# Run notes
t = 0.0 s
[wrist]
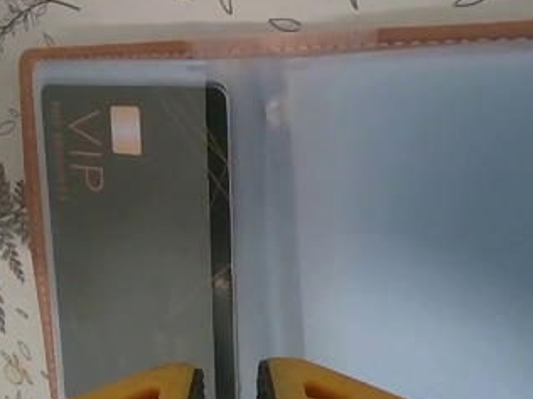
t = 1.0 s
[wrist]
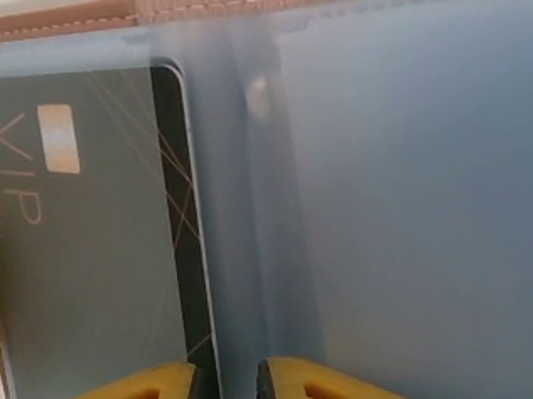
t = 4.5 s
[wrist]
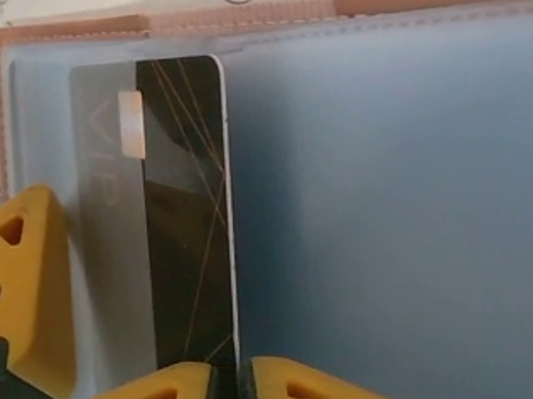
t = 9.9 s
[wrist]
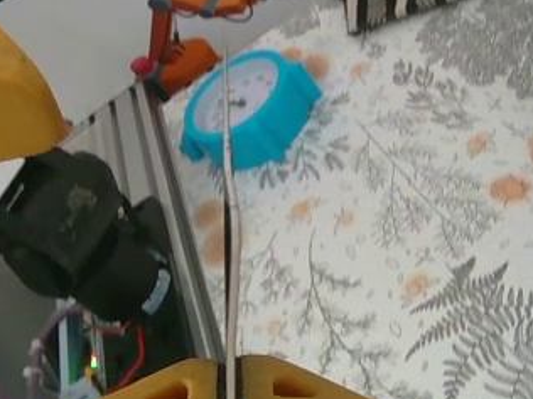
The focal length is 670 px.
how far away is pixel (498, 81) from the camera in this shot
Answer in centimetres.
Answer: 46.9
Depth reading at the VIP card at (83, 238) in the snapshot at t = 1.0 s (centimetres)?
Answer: 10.2
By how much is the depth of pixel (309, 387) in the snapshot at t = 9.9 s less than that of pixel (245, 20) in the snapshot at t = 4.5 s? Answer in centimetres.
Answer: 2.7
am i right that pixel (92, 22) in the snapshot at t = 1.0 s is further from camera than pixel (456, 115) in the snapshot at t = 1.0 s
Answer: yes
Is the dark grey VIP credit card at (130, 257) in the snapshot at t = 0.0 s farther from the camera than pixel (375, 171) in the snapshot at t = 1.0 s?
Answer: yes
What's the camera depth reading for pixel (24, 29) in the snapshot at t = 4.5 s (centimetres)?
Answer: 15.3
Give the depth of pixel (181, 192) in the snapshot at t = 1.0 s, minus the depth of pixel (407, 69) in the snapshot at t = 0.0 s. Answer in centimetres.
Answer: -3.7
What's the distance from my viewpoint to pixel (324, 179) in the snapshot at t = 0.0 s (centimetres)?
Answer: 13.6
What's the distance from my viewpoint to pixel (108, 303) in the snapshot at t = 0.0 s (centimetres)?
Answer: 16.7
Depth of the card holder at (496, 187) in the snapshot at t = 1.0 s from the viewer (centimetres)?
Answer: 7.4
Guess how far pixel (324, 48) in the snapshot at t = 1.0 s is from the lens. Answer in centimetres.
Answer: 8.2
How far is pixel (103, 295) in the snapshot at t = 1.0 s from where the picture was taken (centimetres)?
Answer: 10.2
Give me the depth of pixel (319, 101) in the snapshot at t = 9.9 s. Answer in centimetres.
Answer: 56.0
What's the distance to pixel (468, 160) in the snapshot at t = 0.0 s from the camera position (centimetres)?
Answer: 12.4
